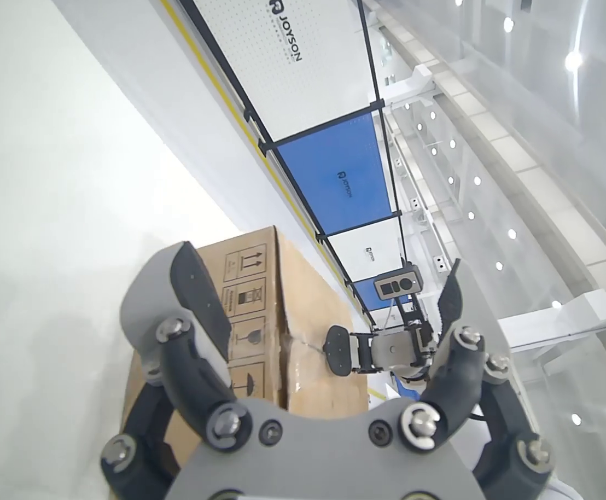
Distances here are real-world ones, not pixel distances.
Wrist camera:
Measured point to point, the spot at x=253, y=83 and the spot at x=483, y=19 are 5.70 metres apart.
The depth gap between the spot at x=483, y=19 and the farther spot at x=458, y=220 is 1.92 metres.
Between the spot at x=342, y=28 and the spot at x=73, y=402, the distance is 2.21 metres.
The vector from the spot at x=336, y=364 to the spot at x=380, y=114 has a length of 2.32 metres.
In this image, the depth of the spot at x=253, y=83 is roughly 1.94 metres.
Of the spot at x=336, y=364 and the spot at x=380, y=114, the one with the larger depth is the spot at x=380, y=114.
In this image, the spot at x=342, y=28 is behind the spot at x=73, y=402 by roughly 1.45 metres.
